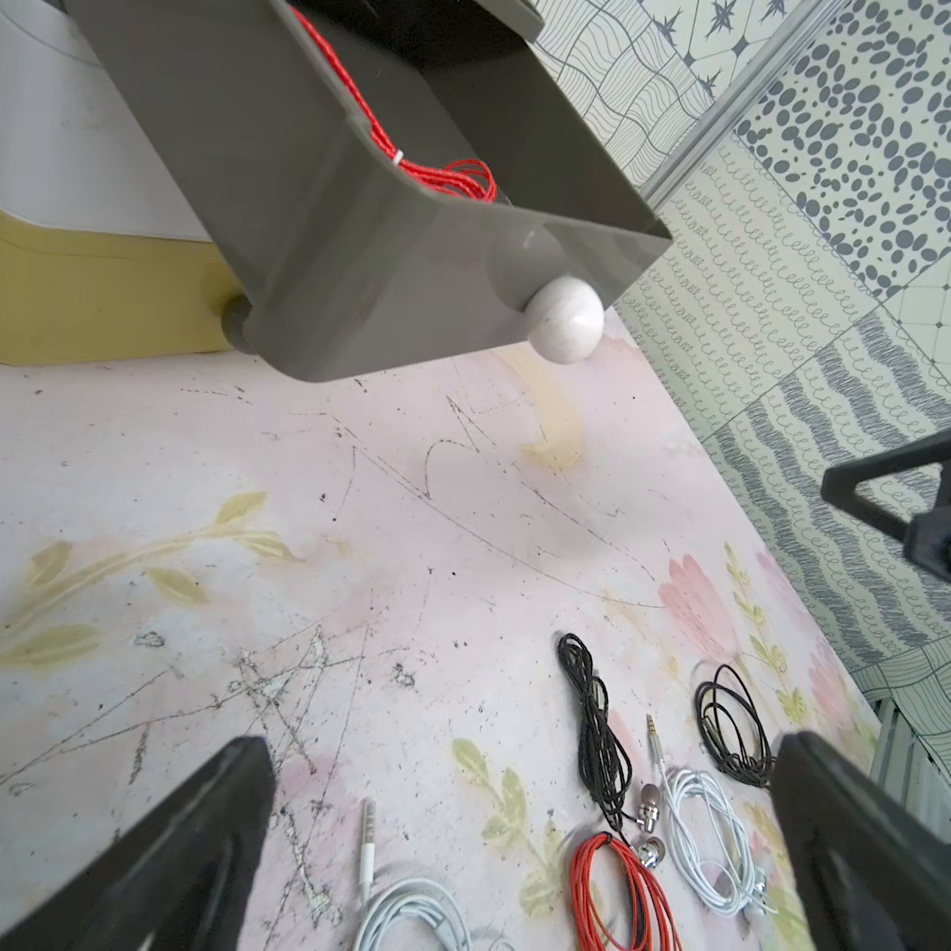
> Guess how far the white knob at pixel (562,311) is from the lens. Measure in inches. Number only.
7.1
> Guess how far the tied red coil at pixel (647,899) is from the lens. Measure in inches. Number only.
11.0
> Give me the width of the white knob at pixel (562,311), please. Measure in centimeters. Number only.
2.7
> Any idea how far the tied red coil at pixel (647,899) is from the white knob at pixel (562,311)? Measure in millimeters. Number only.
285
